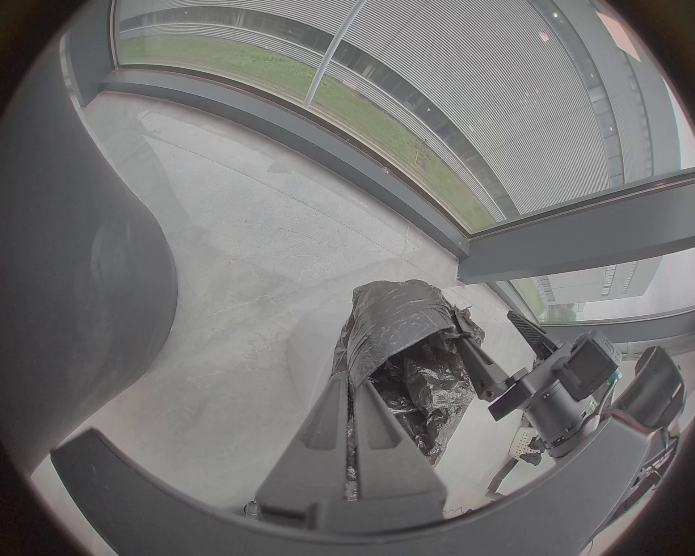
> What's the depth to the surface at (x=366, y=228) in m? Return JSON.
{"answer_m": 0.46}
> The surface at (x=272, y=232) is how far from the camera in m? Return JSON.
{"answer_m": 0.35}
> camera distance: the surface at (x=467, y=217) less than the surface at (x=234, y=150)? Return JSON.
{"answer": false}
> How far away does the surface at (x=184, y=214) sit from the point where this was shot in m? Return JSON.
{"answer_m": 0.27}
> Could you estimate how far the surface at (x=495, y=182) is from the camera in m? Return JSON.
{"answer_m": 0.39}
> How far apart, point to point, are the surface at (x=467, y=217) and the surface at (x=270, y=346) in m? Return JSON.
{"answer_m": 0.67}
